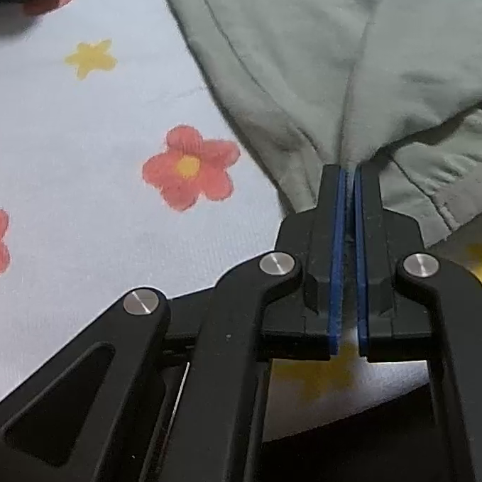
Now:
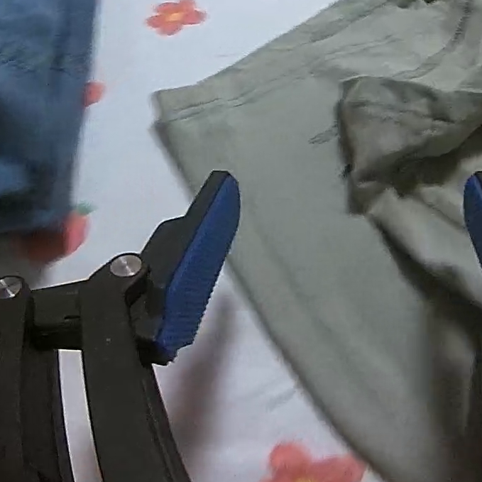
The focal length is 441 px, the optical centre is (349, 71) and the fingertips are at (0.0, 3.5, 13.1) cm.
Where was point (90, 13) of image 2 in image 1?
out of view
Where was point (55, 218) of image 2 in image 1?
out of view
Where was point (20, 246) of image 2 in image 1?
[18, 7]
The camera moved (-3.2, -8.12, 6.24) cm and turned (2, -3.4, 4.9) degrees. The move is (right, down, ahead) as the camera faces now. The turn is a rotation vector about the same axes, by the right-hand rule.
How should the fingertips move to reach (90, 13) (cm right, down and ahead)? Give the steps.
Match in image 1: out of view, so can't triangulate
Estimated depth ≈ 20.6 cm
Right of the camera ≈ -14.0 cm
Down from the camera ≈ -3.1 cm
Offset = (right, down, depth) − fingertips = (-14.0, -3.1, 20.6) − (0.0, 3.5, 13.1) = (-14.0, -6.6, 7.5) cm
Between the fingers? no
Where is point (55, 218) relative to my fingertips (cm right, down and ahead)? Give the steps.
Match in image 1: out of view, so can't triangulate
Estimated depth ≈ 12.7 cm
Right of the camera ≈ -10.7 cm
Down from the camera ≈ 5.3 cm
Offset = (right, down, depth) − fingertips = (-10.7, 5.3, 12.7) − (0.0, 3.5, 13.1) = (-10.7, 1.8, -0.4) cm
Between the fingers? no
